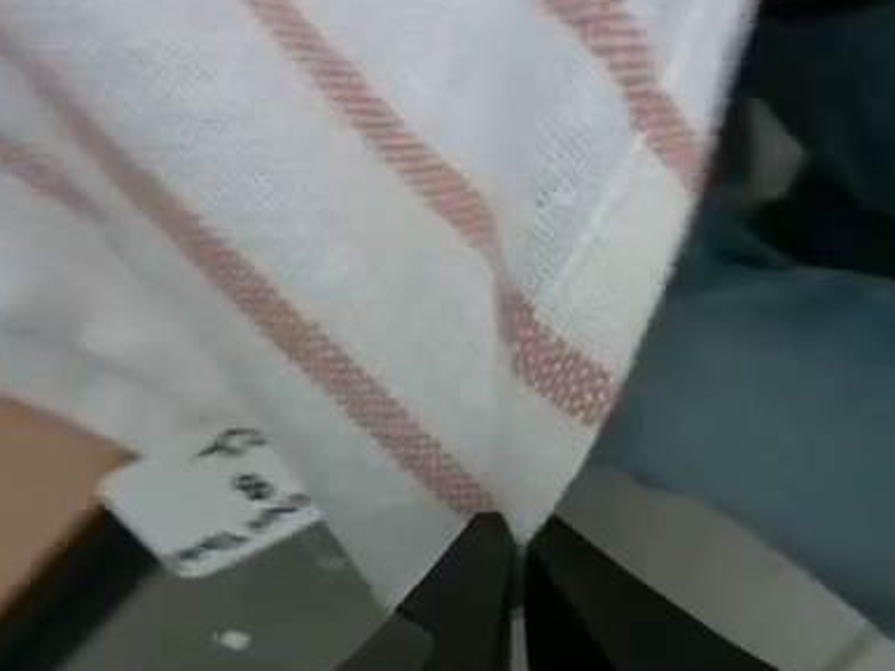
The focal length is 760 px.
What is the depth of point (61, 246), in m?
0.136
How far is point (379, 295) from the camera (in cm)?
14.0
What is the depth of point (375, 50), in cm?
13.2
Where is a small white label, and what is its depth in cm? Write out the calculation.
Pixel: (197, 513)
Edges: (139, 539), (282, 460)
Size in the image = √((282 - 139)² + (539 - 460)²) = 163 px
Real size ≈ 3.6 cm
Depth = focal length · real size / size in the image = 760 · 3.6 / 163 = 16.8 cm
